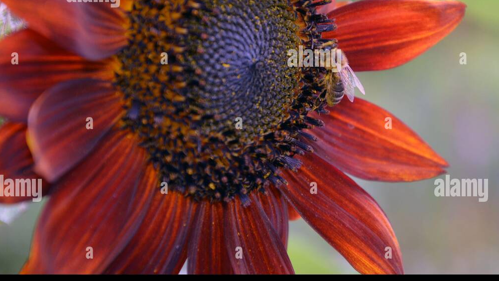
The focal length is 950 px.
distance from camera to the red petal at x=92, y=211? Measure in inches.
The depth is 8.5 inches.
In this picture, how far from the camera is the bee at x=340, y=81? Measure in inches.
The depth is 9.5 inches.
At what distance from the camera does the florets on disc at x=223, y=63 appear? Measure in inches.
It's about 8.7 inches away.
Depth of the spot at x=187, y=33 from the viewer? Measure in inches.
That's 8.7 inches.
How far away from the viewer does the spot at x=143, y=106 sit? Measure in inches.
That's 8.8 inches.
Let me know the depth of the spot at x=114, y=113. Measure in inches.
Estimated at 8.8 inches.
